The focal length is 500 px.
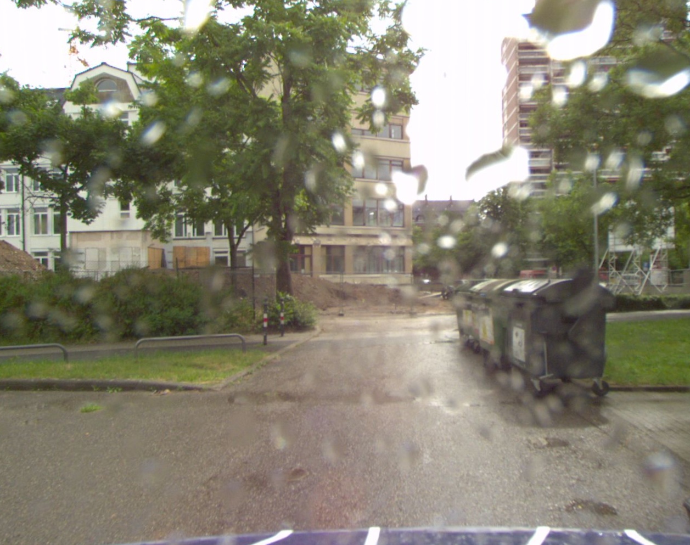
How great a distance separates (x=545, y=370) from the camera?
18.9ft

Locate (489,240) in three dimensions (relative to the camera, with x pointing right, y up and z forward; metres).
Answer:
(16.29, 3.58, 54.97)

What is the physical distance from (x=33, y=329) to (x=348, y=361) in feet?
26.4

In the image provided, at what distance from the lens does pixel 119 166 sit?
14.2 meters

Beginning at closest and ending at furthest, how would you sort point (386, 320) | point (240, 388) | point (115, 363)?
point (240, 388)
point (115, 363)
point (386, 320)

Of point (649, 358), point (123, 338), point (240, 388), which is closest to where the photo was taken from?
point (240, 388)

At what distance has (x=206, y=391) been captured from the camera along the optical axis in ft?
23.4

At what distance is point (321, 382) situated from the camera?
25.7 feet

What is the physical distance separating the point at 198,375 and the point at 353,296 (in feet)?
79.4

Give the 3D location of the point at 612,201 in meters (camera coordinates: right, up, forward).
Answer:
(9.59, 2.52, 17.28)

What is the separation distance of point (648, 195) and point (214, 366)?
15134 millimetres

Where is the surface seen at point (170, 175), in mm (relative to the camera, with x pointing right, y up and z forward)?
(-4937, 2787, 14735)

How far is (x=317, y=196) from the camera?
12.2 meters

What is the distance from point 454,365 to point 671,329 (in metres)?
7.44

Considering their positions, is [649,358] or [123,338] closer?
[649,358]

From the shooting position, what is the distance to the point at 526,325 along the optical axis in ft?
19.3

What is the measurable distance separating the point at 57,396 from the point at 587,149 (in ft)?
49.8

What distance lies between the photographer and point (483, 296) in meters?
8.19

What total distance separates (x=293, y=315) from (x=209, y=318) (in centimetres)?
229

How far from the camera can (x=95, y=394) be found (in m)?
6.86

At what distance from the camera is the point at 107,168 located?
44.3 ft

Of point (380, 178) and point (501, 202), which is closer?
point (380, 178)

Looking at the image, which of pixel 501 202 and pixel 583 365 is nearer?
pixel 583 365
